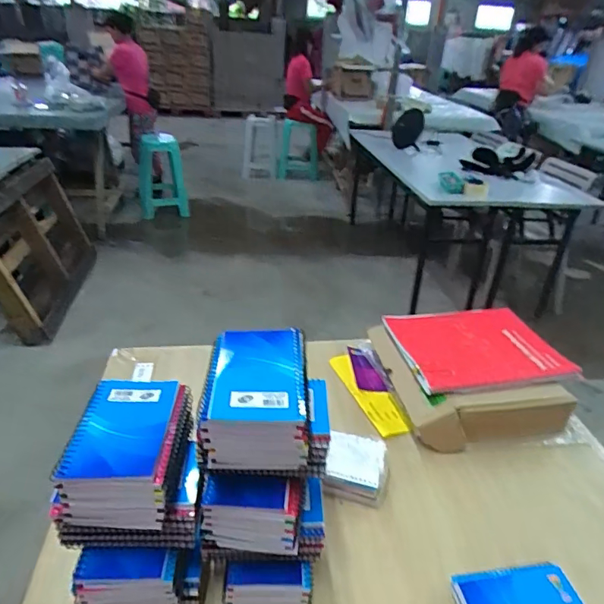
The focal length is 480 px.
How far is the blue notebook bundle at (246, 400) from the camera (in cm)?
45.4
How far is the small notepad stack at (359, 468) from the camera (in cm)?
67.0
